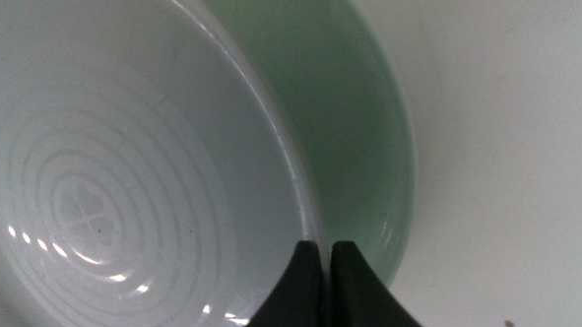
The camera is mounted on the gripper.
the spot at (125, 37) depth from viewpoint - 0.135 metres.
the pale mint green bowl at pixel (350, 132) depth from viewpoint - 0.177 metres.
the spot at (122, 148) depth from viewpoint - 0.151 metres.
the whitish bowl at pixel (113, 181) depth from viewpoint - 0.157 metres.
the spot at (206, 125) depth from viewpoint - 0.139 metres.
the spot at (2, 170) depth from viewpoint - 0.168 metres.
